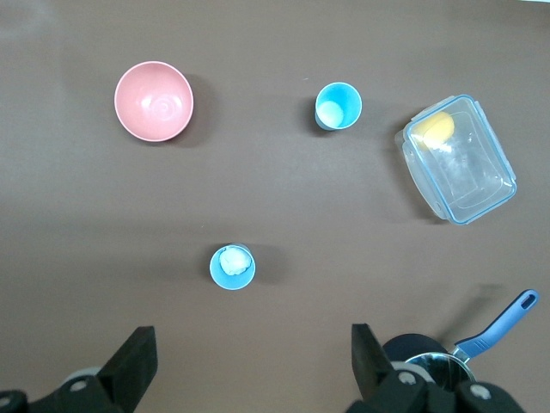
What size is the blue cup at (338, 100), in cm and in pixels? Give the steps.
Actual size ~ 8.5 cm
Edges: (338, 82), (338, 129)
Apparent size = 129 - 82 = 47 px
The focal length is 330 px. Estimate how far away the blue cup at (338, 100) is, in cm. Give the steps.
Distance from the camera = focal length * actual size / apparent size = 330 * 8.5 / 47 = 59.7 cm
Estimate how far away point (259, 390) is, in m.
0.67
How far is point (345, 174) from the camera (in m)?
0.64
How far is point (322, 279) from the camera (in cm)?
65.3
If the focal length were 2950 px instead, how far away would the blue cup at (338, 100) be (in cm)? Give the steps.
Distance from the camera = focal length * actual size / apparent size = 2950 * 8.5 / 47 = 533.5 cm
